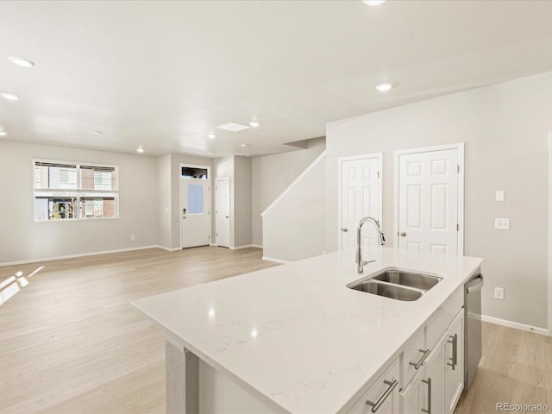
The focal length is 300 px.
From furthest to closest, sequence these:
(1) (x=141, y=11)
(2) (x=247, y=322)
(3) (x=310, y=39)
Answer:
(3) (x=310, y=39) > (1) (x=141, y=11) > (2) (x=247, y=322)

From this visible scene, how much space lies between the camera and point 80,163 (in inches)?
276

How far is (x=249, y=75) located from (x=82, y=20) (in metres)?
1.40

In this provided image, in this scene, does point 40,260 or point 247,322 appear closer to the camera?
point 247,322

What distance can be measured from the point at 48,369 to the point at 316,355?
8.54 feet

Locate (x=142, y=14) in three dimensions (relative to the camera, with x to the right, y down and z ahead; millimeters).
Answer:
(-867, -1255, 1953)

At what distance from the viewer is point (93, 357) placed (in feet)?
8.56

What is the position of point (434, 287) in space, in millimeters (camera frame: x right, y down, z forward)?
(859, 437, 1628)

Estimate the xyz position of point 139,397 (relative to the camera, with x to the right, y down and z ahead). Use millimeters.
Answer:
(-960, 1335, 2107)

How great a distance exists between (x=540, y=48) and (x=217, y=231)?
25.0 feet

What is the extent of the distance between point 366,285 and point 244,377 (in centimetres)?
121

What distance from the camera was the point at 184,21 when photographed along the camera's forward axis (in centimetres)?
204

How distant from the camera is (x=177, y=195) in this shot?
312 inches

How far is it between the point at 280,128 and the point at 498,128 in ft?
10.0

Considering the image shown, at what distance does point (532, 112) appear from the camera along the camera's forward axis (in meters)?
2.98

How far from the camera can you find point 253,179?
28.3 feet

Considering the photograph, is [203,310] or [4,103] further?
[4,103]

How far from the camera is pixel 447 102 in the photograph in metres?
3.51

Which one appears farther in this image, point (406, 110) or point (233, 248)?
point (233, 248)

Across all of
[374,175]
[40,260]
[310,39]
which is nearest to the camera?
[310,39]

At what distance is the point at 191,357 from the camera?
3.63ft

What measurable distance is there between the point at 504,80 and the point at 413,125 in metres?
0.97

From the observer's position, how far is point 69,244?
690 cm
